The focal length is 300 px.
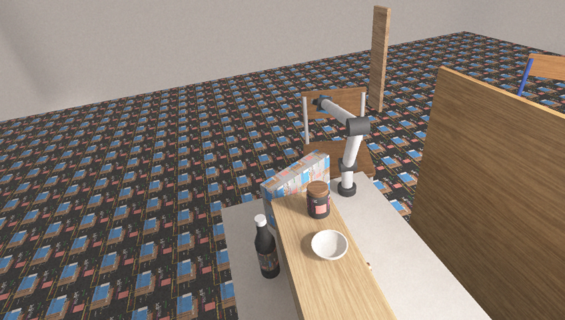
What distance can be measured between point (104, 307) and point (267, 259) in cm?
149.3

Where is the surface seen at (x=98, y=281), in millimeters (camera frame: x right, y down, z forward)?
(-1187, 779, 1957)

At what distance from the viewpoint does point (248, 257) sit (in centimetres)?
100.1

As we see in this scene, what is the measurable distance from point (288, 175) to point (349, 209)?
0.28 meters

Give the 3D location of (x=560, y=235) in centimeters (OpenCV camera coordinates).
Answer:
(78.1, 21.2, 85.2)

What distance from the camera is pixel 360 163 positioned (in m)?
1.93

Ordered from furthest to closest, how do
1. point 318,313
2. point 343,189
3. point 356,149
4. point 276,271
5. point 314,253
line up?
point 343,189 > point 356,149 > point 276,271 > point 314,253 > point 318,313

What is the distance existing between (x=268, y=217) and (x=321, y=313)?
47.0cm

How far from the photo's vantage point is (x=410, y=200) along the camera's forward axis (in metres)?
2.26

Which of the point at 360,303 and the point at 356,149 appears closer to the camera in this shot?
the point at 360,303

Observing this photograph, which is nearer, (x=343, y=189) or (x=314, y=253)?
(x=314, y=253)

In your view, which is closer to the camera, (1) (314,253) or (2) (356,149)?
(1) (314,253)

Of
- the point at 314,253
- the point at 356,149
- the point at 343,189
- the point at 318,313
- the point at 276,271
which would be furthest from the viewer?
the point at 343,189

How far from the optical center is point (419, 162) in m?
2.62

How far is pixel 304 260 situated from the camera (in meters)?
0.76

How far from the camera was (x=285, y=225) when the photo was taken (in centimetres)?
85.8

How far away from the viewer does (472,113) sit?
104.7 cm

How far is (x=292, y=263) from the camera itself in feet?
2.47

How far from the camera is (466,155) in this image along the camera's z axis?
1.12 metres

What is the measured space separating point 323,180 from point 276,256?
1.203 feet

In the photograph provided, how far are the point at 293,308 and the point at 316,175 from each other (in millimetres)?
447

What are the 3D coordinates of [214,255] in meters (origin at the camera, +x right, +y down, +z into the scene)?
(-0.456, 0.638, 2.027)

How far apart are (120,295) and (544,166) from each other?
84.67 inches
